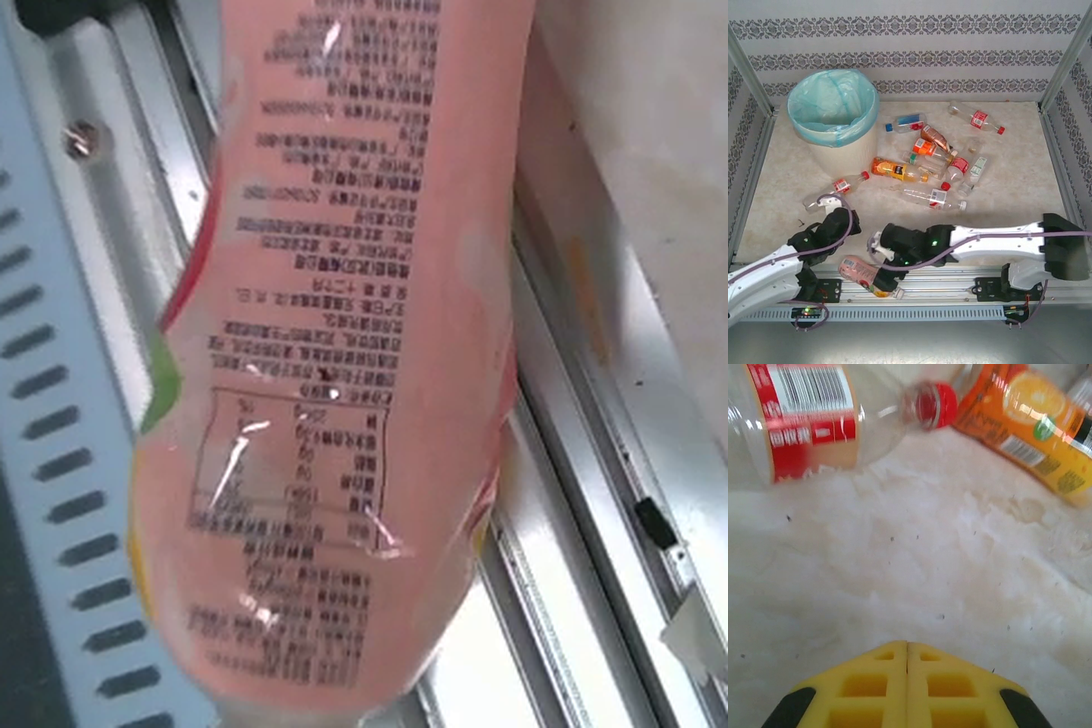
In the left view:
### How far apart are the fingertips and the pink bottle @ column 357, row 258?
Around 2.2 in to the pink bottle @ column 357, row 258.

